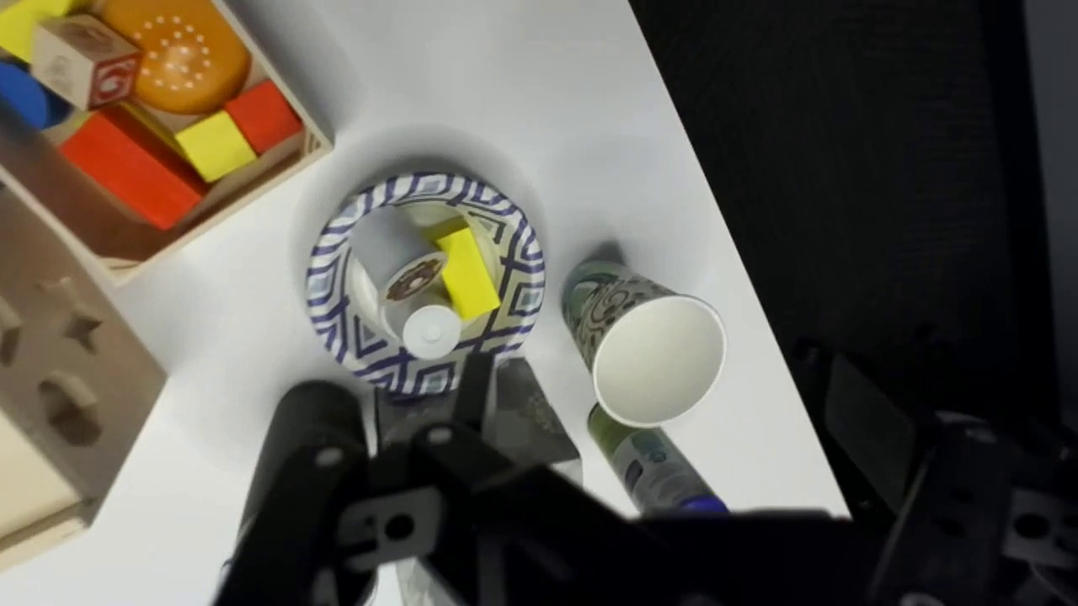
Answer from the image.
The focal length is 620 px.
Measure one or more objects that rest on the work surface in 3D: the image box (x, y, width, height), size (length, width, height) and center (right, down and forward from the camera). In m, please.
1. paper cup: [349, 205, 97, 98]; [0.050, 0.043, 0.065]; [-0.090, -0.034, 0.379] m
2. paper cup: [563, 261, 163, 167]; [0.086, 0.084, 0.106]; [0.060, 0.017, 0.424] m

